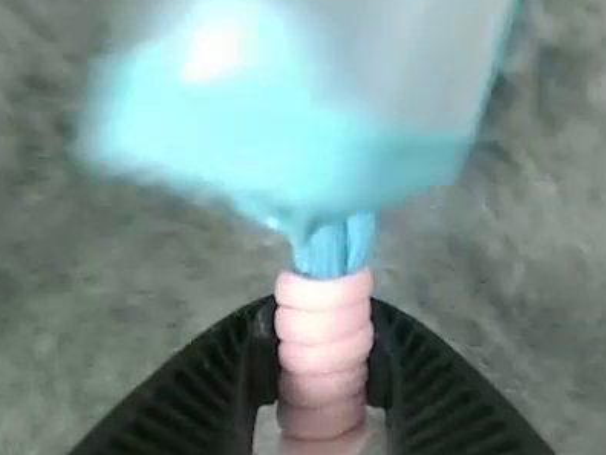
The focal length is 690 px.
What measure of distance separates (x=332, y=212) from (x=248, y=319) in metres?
0.024

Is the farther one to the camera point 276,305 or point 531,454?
point 276,305

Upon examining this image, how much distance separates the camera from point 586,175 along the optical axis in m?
0.176

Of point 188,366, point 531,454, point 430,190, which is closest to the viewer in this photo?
point 531,454

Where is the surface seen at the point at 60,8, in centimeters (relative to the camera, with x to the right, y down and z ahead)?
(-5.8, -5.3, 17.3)

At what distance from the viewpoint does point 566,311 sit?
0.178 m

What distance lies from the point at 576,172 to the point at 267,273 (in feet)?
0.279

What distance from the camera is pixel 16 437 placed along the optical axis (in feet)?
0.591

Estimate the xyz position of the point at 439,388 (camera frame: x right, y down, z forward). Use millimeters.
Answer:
(21, 25, 105)

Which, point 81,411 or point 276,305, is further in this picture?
point 81,411

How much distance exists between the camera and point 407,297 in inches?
7.00

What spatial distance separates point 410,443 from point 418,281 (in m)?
0.084

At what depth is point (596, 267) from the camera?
17.8 cm

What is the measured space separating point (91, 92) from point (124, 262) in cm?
4.2

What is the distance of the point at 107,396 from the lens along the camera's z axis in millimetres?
179

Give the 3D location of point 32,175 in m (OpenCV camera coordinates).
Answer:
(-0.065, -0.013, 0.175)

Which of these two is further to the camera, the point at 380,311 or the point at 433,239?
the point at 433,239

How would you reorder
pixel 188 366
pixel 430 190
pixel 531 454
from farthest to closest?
pixel 430 190
pixel 188 366
pixel 531 454

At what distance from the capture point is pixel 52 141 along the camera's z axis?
17.5 cm

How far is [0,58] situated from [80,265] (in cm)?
5.3

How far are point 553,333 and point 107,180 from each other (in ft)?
0.396

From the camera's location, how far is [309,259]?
0.123 m

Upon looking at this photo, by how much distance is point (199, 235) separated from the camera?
17.6cm
